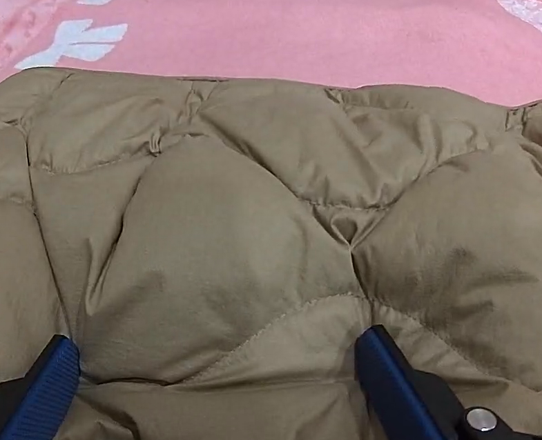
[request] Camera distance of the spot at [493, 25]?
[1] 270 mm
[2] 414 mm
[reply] [2] 414 mm
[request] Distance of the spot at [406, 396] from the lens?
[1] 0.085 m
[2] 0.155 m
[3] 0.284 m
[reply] [1] 0.085 m
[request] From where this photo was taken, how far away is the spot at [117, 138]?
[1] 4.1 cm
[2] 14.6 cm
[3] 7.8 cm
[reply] [2] 14.6 cm
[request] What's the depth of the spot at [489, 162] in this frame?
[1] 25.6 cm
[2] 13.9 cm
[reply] [2] 13.9 cm
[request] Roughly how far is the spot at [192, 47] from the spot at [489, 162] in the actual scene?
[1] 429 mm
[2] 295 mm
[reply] [2] 295 mm
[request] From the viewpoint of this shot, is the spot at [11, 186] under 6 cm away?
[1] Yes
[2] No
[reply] [2] No
